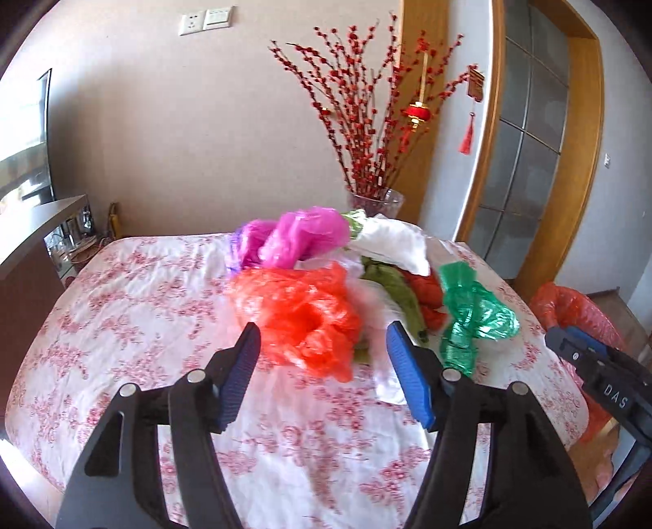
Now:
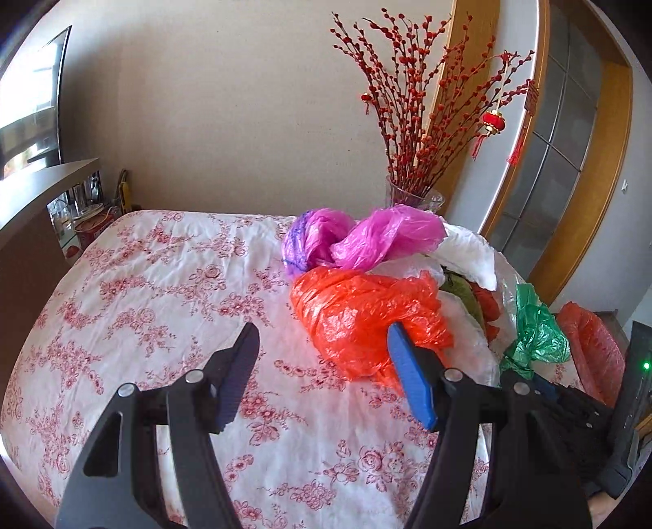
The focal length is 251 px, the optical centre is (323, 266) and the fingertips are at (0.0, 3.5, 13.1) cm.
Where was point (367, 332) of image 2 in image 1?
[276, 317]
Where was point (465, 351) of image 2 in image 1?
[382, 334]
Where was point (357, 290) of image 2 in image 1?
[267, 282]
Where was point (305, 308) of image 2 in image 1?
[234, 302]
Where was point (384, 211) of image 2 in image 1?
[293, 213]
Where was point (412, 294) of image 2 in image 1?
[312, 281]
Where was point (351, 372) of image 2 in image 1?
[278, 356]
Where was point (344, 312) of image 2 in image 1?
[254, 301]
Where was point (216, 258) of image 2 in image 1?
[180, 272]
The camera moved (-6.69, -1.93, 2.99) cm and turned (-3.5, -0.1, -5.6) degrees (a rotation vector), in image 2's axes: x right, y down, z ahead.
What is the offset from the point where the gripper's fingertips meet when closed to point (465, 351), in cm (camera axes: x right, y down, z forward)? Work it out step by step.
Match in image 1: (382, 334)
Lens distortion: too large to triangulate
Estimated depth ~ 16.1 cm
Right of the camera ~ 10.8 cm
Down from the camera ~ 6.5 cm
Offset = (right, down, depth) - fingertips = (10.8, 6.5, 16.1) - (0.0, 3.5, 13.1) = (10.8, 3.0, 3.0) cm
Between the fingers? no
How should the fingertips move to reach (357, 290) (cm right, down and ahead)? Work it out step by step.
Match in image 1: (267, 282)
Lens distortion: small
Without the rotation = (267, 282) rotated by (3.5, 0.1, 5.6) degrees = (267, 261)
Shift in x = 267 - 357 = -90 px
Pixels from centre = 267 - 323 = -56 px
Depth = (focal length * move right - pixels from centre * move ahead) / shift = (251 * (-6.69) - (-56) * 2.99) / (-90) = (-1679.19 - (-167.44)) / (-90) = -1511.75 / (-90) = 16.8 cm
Right of the camera = (x - centre x) * depth / focal length = (357 - 323) * 16.8 / 251 = 2.3 cm
Down from the camera = (y - centre y) * depth / focal length = (290 - 266) * 16.8 / 251 = 1.6 cm
Offset = (right, down, depth) - fingertips = (2.3, 1.6, 16.8) - (0.0, 3.5, 13.1) = (2.3, -1.9, 3.7) cm
Between the fingers? no
